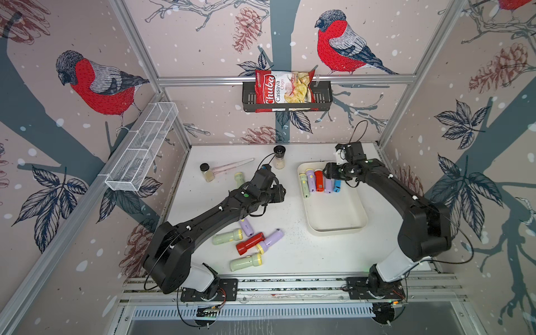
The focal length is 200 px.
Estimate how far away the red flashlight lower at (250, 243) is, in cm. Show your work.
Edge pixels: (237, 250), (264, 236)
True size ≈ 12.3 cm
Size in the image = √((264 - 237)² + (250 - 236)²) = 30 px
Distance = focal length × true size / size in the image = 200 × 12.3 / 30 = 82.0 cm
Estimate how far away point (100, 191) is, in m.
0.61
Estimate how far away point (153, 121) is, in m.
0.89
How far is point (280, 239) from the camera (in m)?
0.87
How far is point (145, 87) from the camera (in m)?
0.90
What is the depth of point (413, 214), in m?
0.46
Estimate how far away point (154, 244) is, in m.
0.44
